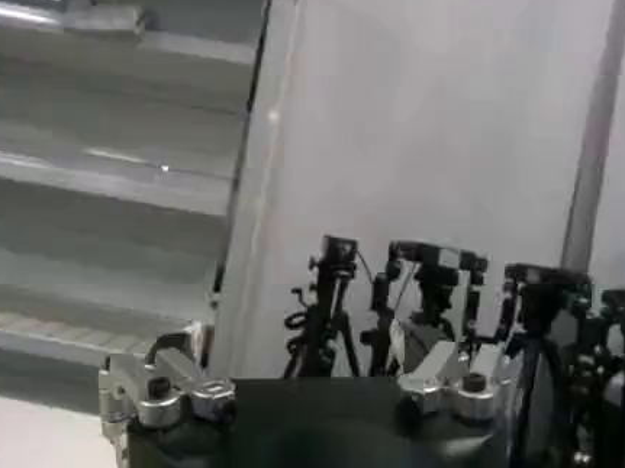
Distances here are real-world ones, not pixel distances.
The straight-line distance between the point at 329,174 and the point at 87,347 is 0.90 m.
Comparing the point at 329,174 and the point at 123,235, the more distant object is the point at 329,174.
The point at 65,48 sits 1.15 m from the camera.
